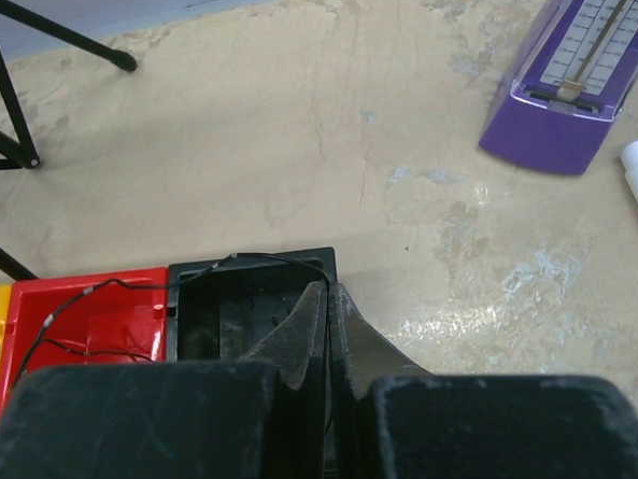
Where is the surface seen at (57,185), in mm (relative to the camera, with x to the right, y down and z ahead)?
(-266, -55, 435)

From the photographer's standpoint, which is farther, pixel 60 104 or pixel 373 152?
pixel 60 104

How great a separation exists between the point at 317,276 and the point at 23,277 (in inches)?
10.07

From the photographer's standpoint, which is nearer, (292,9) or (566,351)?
(566,351)

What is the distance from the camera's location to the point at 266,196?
39.9cm

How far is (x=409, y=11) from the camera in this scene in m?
0.446

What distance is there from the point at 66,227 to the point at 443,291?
0.362 m

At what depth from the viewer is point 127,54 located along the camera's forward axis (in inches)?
18.01

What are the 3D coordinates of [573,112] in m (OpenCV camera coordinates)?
(0.190, -0.095, 0.307)

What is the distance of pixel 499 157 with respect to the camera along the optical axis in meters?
0.379

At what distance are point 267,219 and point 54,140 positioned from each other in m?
0.257

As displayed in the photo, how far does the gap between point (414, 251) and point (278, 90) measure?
0.711 ft

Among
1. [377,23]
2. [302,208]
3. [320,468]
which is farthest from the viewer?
[377,23]

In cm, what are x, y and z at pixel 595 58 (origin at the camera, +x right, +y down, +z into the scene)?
(18.9, -12.4, 28.1)

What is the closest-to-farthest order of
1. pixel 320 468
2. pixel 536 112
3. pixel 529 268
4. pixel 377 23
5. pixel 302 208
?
pixel 320 468
pixel 536 112
pixel 529 268
pixel 302 208
pixel 377 23

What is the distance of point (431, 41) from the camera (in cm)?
42.9

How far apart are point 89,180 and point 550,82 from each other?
0.426m

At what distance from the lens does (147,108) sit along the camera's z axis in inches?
17.76

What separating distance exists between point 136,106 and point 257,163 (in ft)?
0.517

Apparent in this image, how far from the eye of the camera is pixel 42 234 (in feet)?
1.377

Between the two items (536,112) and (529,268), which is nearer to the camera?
(536,112)

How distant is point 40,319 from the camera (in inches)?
12.66

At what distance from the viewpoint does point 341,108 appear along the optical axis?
419mm
